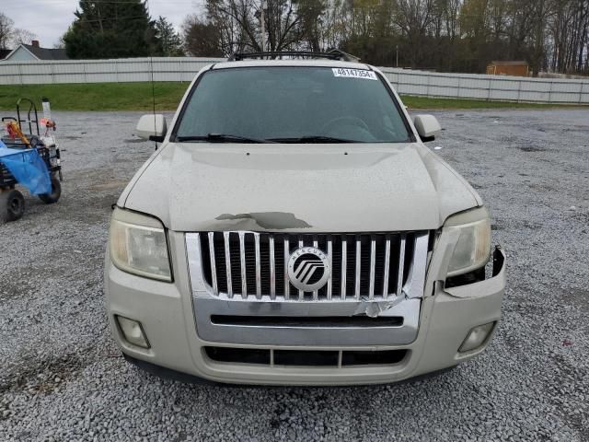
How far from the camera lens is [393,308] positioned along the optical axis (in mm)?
1947

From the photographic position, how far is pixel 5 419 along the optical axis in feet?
7.50

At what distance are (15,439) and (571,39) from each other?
64.2 meters

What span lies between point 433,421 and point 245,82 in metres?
2.64

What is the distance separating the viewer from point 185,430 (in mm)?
2223

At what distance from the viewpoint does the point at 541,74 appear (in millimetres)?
51062

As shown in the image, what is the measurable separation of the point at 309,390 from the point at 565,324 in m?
2.03

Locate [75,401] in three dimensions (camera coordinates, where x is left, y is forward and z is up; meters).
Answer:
(1.18, 2.43, -0.97)

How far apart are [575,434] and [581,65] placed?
64.9m

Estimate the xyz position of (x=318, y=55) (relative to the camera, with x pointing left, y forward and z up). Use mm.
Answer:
(-258, 4777, 1750)

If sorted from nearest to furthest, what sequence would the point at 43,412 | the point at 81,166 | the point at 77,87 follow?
the point at 43,412
the point at 81,166
the point at 77,87

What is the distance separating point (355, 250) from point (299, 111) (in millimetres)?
1606

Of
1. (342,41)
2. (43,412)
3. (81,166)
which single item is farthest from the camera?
(342,41)

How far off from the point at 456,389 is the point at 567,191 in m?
5.99

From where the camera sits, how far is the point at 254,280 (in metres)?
1.94

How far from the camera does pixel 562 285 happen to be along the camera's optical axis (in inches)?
153

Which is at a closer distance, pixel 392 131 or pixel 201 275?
pixel 201 275

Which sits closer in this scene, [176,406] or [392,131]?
[176,406]

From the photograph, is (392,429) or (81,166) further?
(81,166)

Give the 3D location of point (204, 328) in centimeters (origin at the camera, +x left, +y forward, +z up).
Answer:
(39, 196, -47)

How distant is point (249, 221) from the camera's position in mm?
1932

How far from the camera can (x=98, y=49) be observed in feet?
142

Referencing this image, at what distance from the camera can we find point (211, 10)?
4859cm
